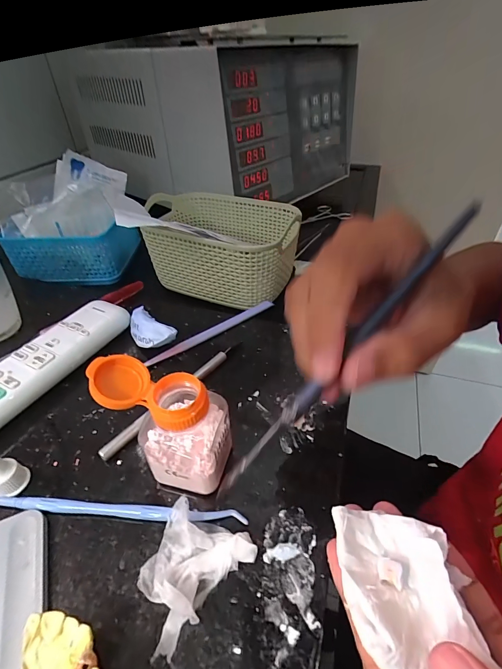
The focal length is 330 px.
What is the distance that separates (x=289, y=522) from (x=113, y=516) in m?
0.098

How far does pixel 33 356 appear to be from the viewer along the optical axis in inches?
10.09

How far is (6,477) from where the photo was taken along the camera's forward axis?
0.191 meters

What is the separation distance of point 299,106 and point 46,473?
554mm

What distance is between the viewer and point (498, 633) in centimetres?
13.9

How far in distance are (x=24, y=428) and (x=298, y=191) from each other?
0.497 metres

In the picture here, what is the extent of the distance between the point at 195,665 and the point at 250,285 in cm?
27.0

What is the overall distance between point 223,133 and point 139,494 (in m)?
0.400

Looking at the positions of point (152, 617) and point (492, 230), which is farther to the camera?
point (492, 230)

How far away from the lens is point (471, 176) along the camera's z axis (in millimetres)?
794

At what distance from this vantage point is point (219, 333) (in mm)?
303

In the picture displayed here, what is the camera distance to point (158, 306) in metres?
0.347

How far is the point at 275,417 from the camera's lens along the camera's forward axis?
235 millimetres

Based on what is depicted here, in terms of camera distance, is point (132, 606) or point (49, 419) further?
point (49, 419)

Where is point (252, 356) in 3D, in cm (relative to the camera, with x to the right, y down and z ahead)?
(0.1, 1.9, 28.3)

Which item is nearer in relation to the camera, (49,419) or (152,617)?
(152,617)

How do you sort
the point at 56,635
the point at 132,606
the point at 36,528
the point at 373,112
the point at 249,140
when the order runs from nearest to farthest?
the point at 56,635, the point at 132,606, the point at 36,528, the point at 249,140, the point at 373,112

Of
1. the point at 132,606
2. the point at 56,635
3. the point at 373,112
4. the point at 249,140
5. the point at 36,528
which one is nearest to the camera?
the point at 56,635

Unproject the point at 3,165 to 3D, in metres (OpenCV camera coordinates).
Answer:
(-0.562, -0.383, 0.748)

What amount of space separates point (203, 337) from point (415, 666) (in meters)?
0.235

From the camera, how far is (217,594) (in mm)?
159

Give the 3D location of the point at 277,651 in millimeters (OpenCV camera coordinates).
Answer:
(11, 138, 144)

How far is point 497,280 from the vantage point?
304 mm
